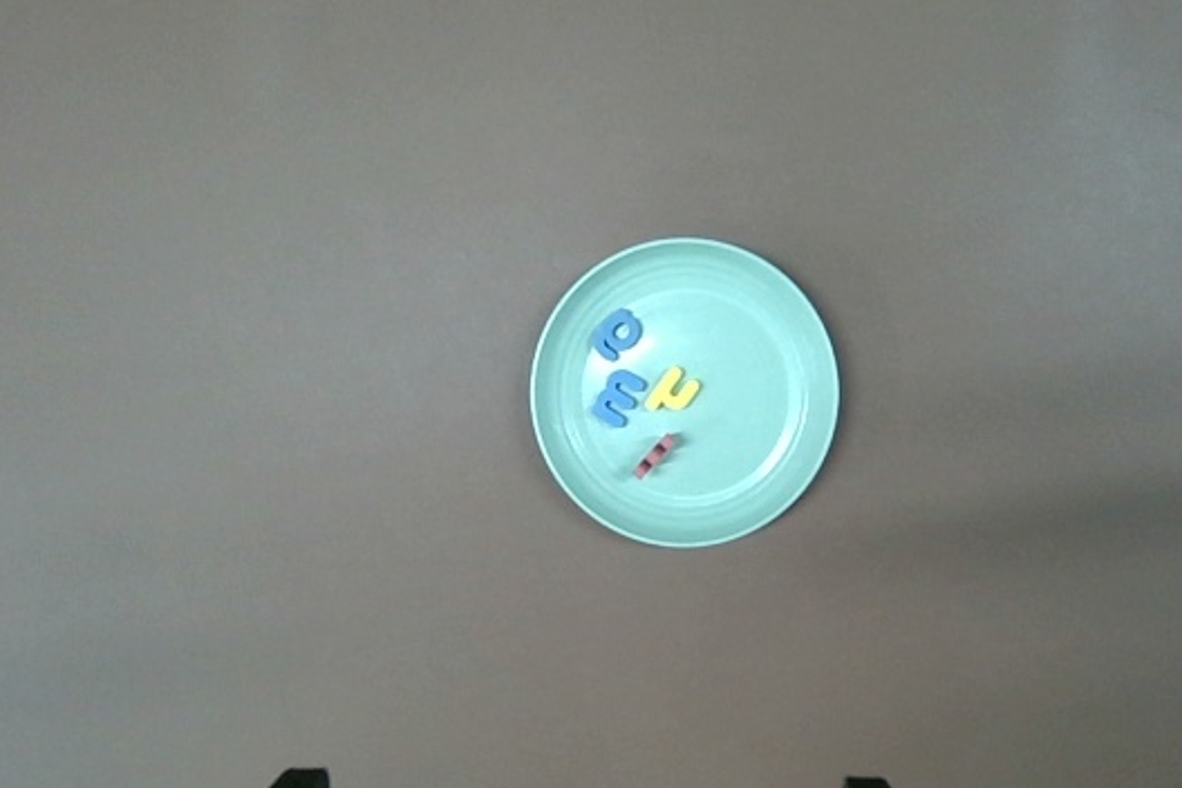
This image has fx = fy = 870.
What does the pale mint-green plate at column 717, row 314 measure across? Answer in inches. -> About 7.8 in.
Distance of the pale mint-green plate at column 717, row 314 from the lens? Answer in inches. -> About 22.5 in.
